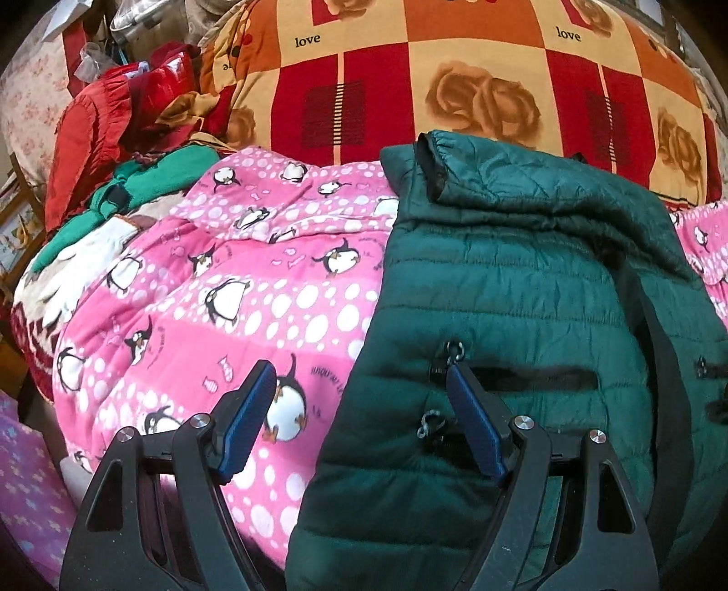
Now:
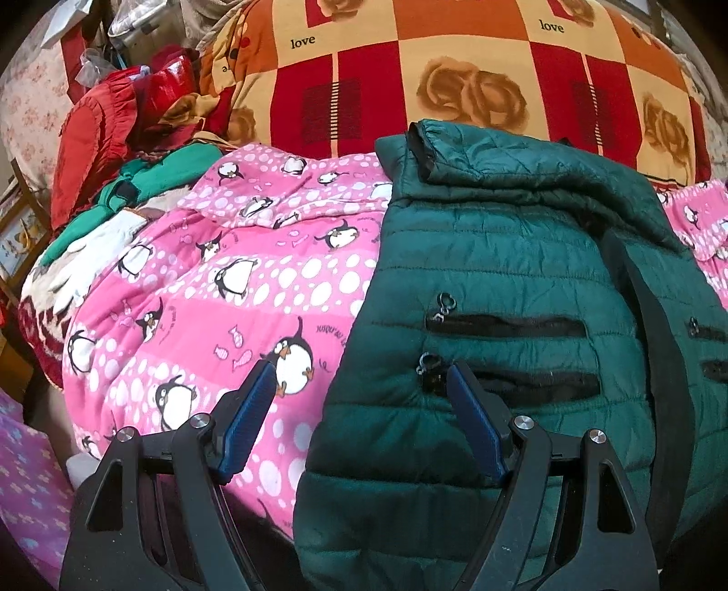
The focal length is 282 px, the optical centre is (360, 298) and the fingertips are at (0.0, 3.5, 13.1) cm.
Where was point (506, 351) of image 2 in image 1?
[514, 407]
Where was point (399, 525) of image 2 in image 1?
[391, 581]
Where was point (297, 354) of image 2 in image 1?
[289, 397]
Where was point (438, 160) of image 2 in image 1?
[450, 179]
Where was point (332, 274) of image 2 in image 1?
[330, 306]
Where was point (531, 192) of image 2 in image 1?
[547, 218]
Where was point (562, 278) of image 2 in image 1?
[577, 322]
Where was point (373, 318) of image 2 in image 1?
[373, 364]
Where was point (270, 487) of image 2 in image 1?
[263, 528]
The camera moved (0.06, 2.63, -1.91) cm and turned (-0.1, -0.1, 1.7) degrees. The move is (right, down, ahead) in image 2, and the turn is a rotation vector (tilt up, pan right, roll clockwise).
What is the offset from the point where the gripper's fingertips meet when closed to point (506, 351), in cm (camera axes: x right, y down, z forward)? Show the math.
Same point in image 1: (514, 407)
Lens distortion: too large to triangulate
Depth ≈ 14.7 cm
Right of the camera ≈ 8.5 cm
Down from the camera ≈ 3.1 cm
Offset = (right, down, depth) - fingertips = (8.5, 3.1, 14.7) - (0.0, 3.5, 13.1) = (8.5, -0.4, 1.6) cm
Between the fingers? no
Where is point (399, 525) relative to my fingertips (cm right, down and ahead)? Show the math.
Same point in image 1: (391, 581)
Lens distortion: too large to triangulate
Depth ≈ 9.9 cm
Right of the camera ≈ 1.8 cm
Down from the camera ≈ 10.7 cm
Offset = (right, down, depth) - fingertips = (1.8, 10.7, 9.9) - (0.0, 3.5, 13.1) = (1.8, 7.2, -3.2) cm
Between the fingers? no
